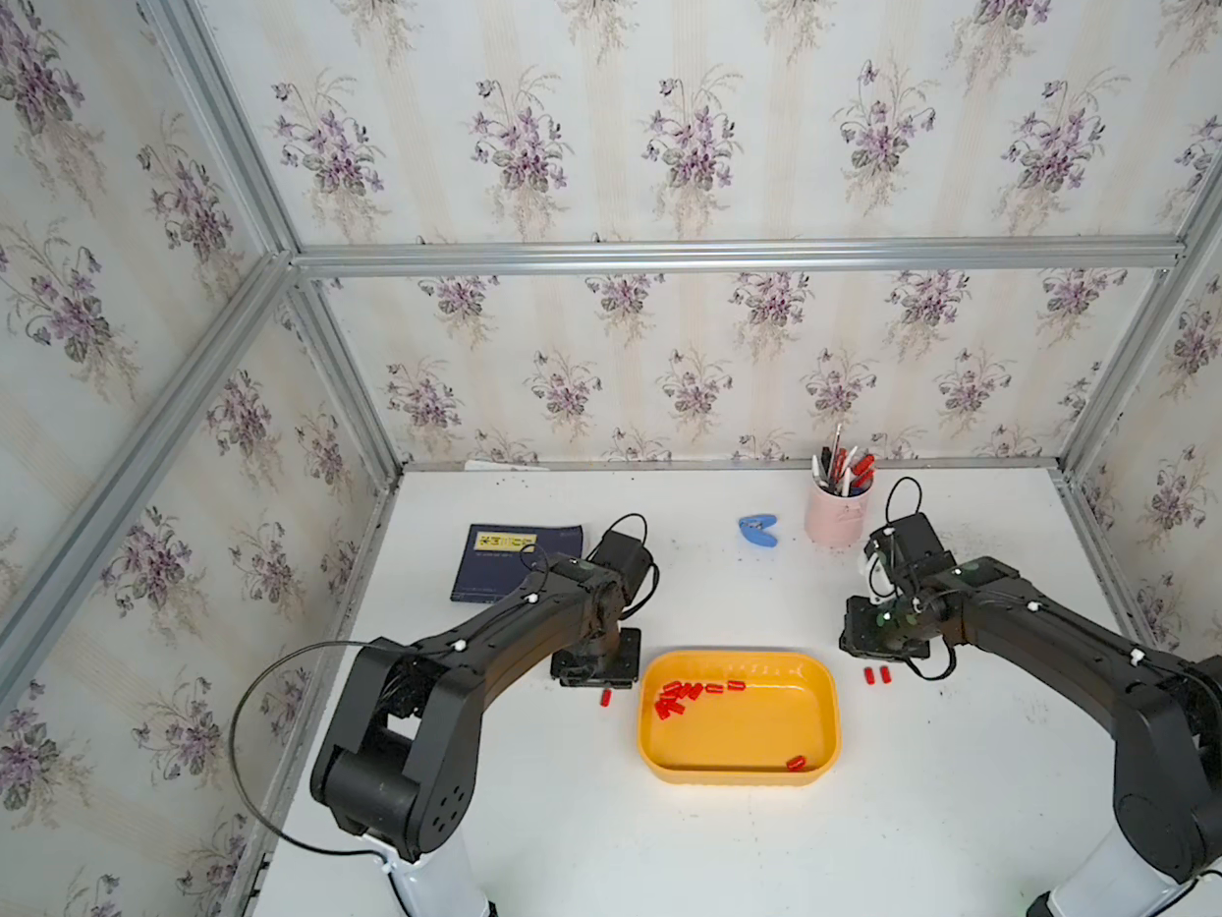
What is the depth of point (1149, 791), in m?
0.476
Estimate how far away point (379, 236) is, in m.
0.956
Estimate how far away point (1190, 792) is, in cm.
46.3
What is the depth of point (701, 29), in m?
0.798
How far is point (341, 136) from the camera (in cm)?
86.0
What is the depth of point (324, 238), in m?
0.947
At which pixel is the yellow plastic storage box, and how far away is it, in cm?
(707, 719), 93.2 cm
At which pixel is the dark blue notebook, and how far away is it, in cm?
(498, 561), 107.8 cm
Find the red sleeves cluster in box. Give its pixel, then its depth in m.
(669, 704), 0.945 m
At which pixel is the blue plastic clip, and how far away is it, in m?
(754, 527), 1.124 m
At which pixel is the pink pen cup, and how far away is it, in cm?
(831, 521), 106.8 cm
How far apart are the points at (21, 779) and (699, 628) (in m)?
0.741
